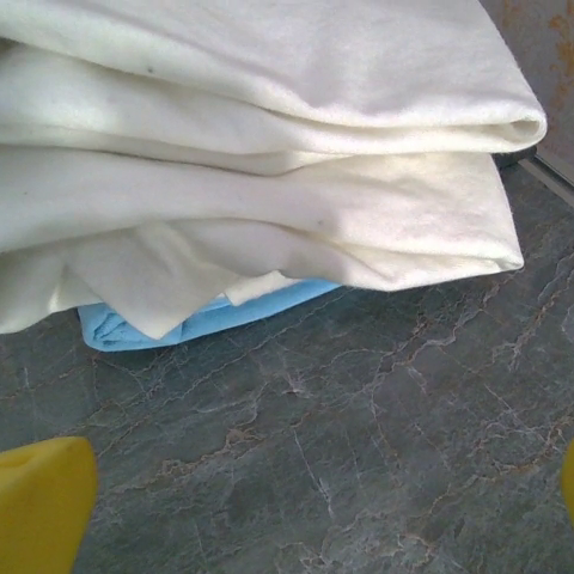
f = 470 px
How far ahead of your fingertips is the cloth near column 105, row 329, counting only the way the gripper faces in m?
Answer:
Roughly 0.067 meters.
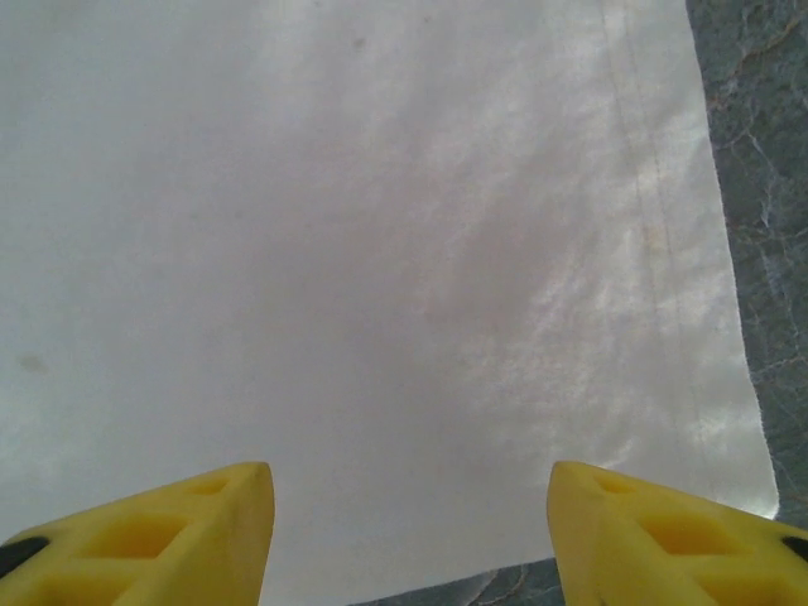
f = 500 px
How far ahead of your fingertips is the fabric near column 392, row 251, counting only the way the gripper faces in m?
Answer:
Roughly 0.061 meters.
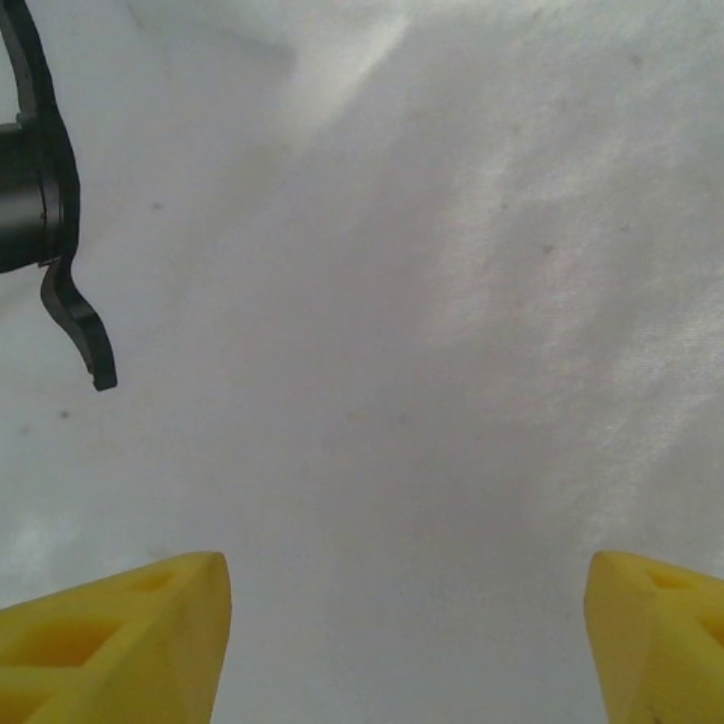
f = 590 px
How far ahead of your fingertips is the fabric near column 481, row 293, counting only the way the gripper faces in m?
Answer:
Roughly 0.072 meters.
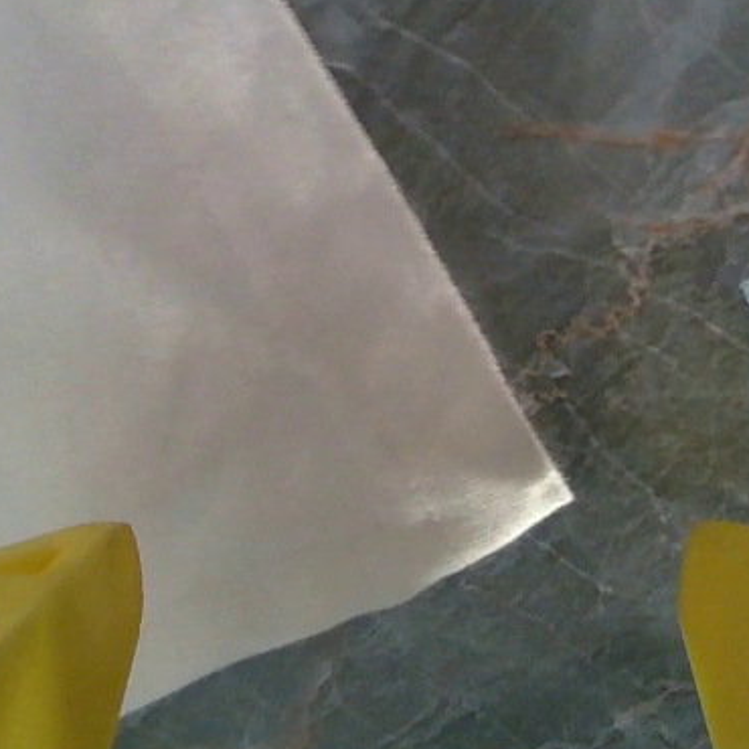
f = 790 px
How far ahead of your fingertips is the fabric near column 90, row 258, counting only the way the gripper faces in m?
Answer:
Roughly 0.025 meters.
